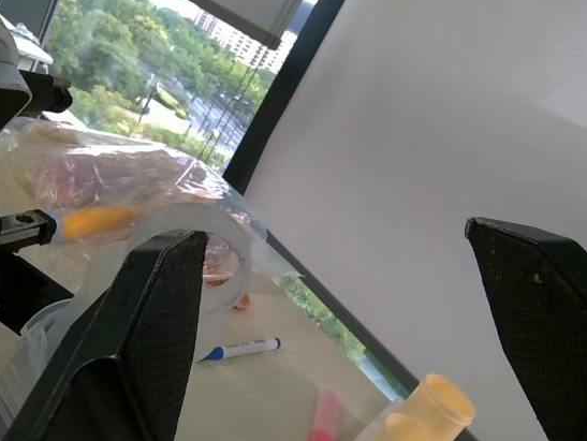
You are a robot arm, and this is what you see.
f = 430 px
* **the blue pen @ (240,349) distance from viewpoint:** 462 mm
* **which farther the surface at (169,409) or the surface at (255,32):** The surface at (255,32)
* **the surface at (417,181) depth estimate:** 678 mm
